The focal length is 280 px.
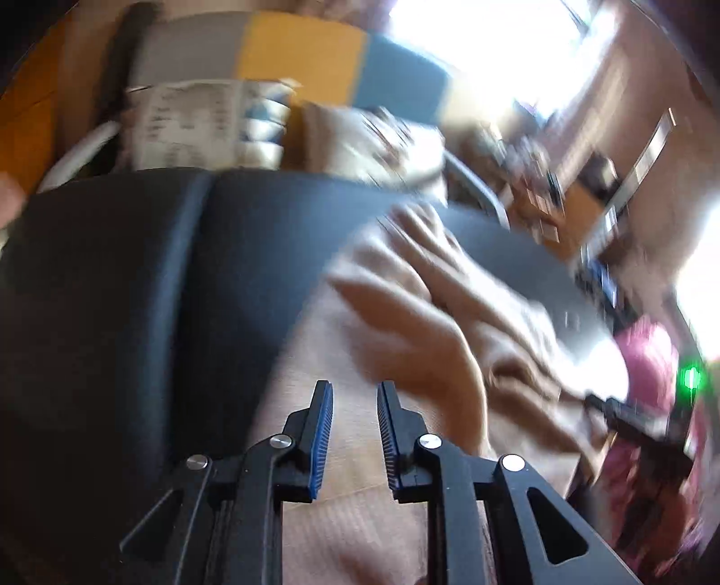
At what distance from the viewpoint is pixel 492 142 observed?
1092 mm

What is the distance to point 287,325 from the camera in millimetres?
252

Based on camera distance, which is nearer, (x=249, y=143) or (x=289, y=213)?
(x=289, y=213)

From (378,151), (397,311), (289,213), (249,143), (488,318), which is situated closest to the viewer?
(397,311)

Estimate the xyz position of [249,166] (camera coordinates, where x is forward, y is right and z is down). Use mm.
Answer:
(648, -295, -405)

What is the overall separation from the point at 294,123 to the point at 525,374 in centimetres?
85.6

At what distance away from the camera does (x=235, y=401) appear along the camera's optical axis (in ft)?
0.645

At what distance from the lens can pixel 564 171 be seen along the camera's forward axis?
1233 millimetres

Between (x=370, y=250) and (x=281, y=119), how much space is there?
2.067 ft

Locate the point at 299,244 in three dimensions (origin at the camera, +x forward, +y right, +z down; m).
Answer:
(0.319, -0.067, -0.083)

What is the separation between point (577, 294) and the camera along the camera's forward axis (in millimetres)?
580

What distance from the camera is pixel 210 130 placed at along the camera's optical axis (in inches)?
21.28

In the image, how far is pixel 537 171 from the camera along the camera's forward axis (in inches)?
43.57

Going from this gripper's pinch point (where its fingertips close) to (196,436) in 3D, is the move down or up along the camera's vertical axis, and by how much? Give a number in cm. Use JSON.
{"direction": "down", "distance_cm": 5.8}

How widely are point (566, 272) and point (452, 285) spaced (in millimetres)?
612

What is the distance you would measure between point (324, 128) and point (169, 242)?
2.045 feet

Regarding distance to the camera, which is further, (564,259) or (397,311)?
(564,259)

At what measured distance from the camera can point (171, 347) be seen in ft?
0.657

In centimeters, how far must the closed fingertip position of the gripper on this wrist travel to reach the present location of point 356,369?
9.6

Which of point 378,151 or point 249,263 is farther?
point 378,151

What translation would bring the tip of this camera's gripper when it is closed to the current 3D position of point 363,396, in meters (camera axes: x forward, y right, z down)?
(0.080, 0.006, 0.030)

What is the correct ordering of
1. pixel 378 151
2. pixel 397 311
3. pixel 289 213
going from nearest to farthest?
pixel 397 311 < pixel 289 213 < pixel 378 151

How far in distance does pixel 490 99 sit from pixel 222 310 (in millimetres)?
1667

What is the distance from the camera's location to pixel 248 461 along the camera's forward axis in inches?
2.58

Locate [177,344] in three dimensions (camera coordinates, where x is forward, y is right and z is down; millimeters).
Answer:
(205, -156, 27)

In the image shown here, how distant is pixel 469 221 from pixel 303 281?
0.435 m

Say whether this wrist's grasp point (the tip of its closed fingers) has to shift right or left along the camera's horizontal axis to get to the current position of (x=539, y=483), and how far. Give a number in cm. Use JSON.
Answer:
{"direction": "right", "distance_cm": 5.0}
